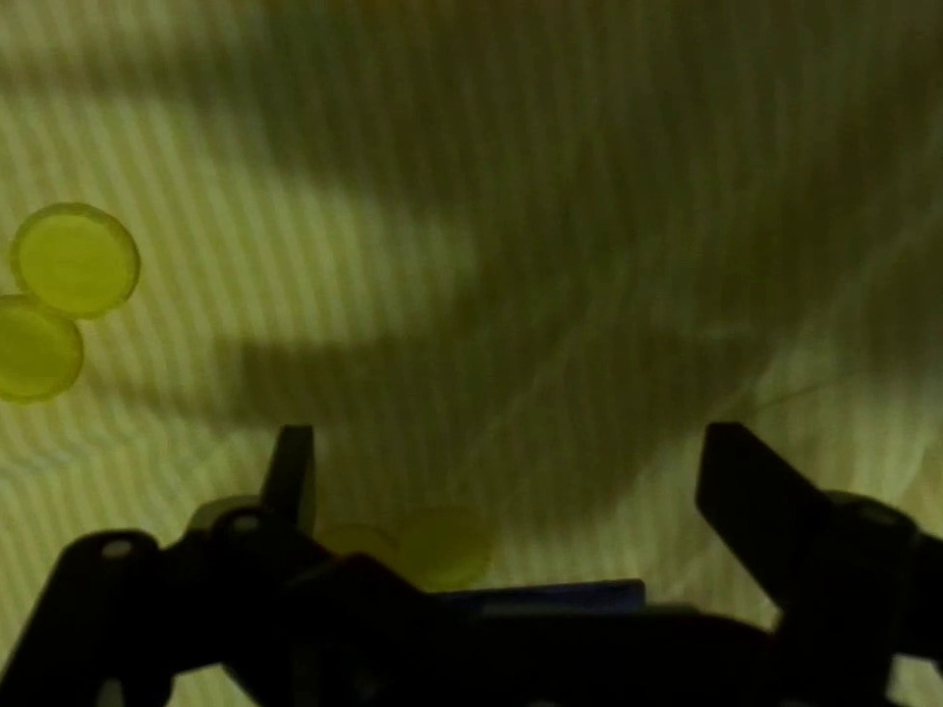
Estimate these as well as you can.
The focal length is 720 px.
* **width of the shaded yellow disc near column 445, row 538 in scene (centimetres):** 3.2
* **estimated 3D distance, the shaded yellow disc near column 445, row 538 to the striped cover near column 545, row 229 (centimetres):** 10.8
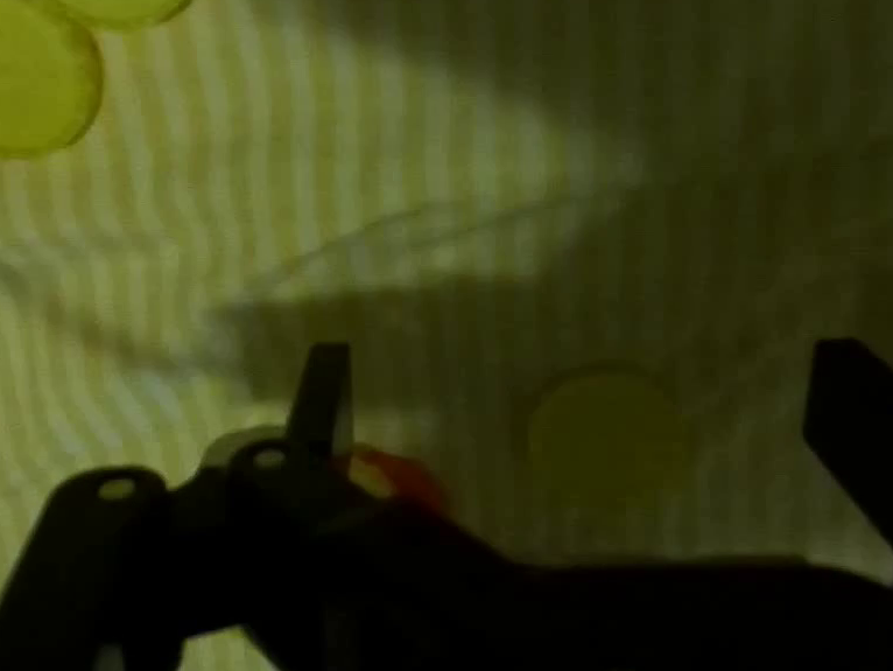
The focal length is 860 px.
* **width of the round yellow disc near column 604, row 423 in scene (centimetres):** 3.1
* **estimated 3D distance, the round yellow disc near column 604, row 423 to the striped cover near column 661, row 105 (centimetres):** 6.7
